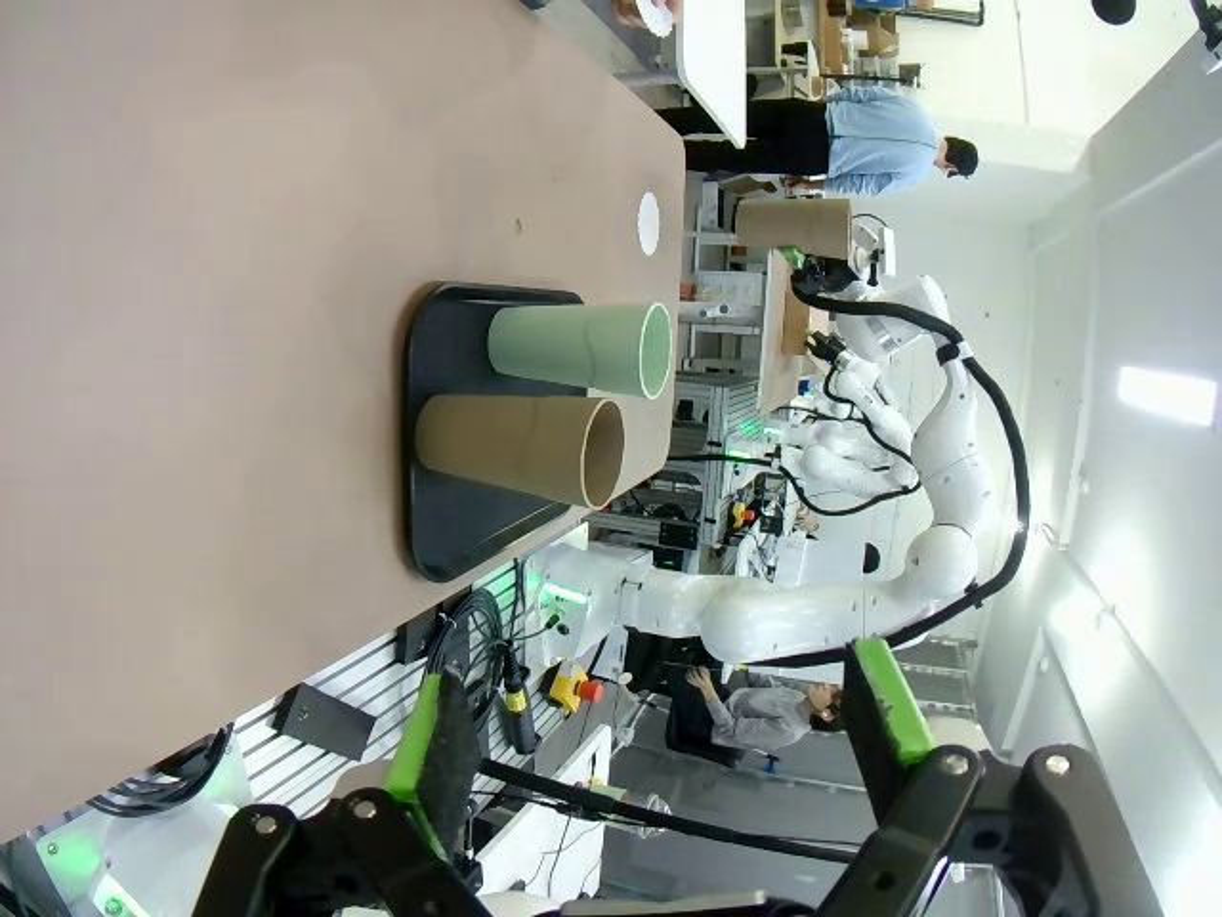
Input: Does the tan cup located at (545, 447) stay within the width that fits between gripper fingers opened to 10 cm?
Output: yes
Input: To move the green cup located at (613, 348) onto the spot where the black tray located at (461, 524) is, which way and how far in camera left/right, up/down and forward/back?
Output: 14.4 cm to the left, then 15.5 cm down, then 6.0 cm forward
